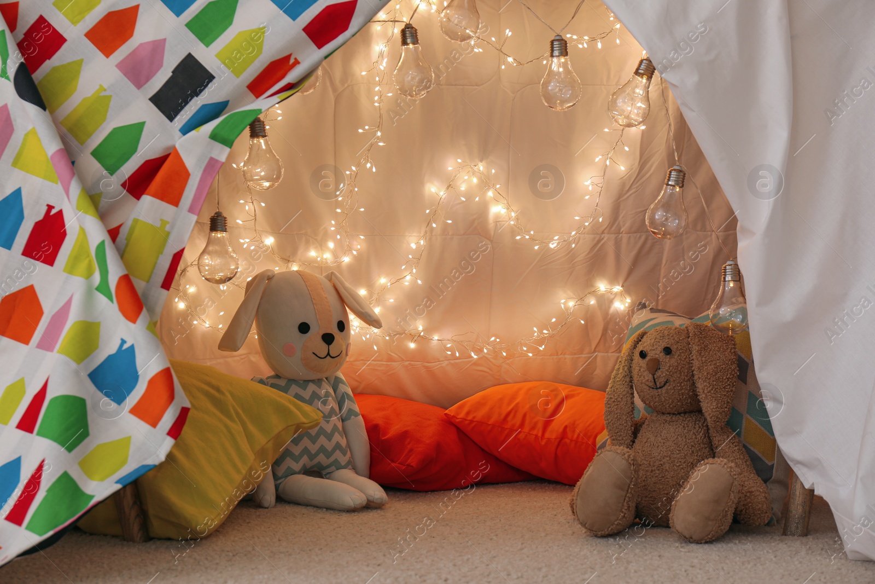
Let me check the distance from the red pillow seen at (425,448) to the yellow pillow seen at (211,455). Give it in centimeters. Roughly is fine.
37
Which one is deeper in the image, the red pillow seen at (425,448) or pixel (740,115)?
red pillow seen at (425,448)
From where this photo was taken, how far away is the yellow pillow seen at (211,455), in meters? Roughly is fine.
1.52
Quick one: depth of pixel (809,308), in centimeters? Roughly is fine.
139
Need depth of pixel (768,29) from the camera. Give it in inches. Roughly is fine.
54
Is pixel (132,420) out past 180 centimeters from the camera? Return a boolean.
False
